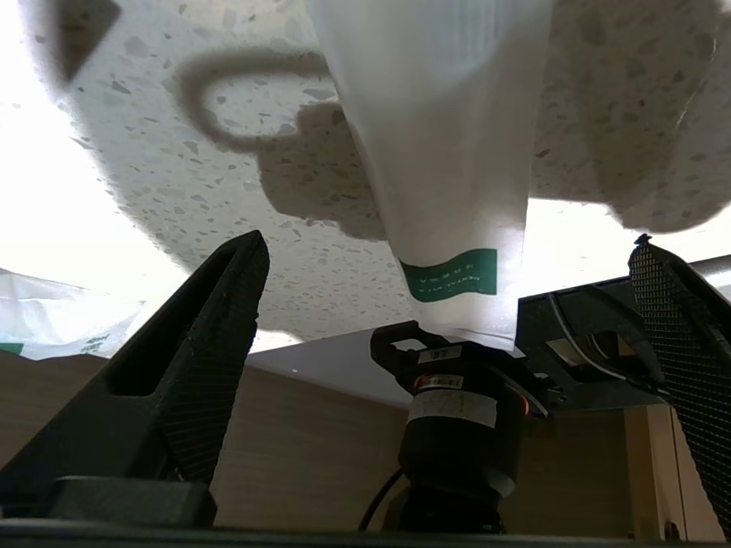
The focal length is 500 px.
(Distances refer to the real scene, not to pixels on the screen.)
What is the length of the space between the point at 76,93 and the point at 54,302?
140mm

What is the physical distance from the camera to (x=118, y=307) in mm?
231

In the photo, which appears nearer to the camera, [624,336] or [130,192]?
[130,192]

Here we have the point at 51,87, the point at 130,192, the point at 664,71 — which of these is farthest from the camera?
the point at 130,192

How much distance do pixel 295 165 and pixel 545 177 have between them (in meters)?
0.060

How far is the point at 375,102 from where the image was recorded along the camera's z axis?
0.083 meters

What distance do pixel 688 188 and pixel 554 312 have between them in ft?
0.593

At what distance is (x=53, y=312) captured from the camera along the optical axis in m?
0.221

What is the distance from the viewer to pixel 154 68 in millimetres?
99

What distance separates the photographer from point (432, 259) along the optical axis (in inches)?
5.10

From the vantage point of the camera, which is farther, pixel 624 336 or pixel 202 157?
pixel 624 336

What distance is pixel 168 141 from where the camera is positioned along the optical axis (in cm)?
12.0

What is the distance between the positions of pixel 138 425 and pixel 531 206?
0.323ft

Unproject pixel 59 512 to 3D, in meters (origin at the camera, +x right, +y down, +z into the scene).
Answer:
(-0.039, 0.030, 0.066)

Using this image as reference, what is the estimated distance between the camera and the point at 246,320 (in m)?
0.117

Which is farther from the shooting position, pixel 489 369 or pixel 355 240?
pixel 489 369

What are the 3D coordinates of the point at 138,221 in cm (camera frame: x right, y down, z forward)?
(-6.9, -1.6, 16.0)

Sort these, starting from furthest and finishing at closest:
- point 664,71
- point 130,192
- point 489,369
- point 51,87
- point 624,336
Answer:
1. point 489,369
2. point 624,336
3. point 130,192
4. point 51,87
5. point 664,71

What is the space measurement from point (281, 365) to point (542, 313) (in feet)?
4.286

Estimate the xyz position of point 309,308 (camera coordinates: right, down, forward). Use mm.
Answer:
(-23, 15, 216)

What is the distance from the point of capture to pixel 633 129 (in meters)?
0.095

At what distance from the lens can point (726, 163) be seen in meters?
0.099

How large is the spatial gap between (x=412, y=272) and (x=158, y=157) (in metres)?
0.071
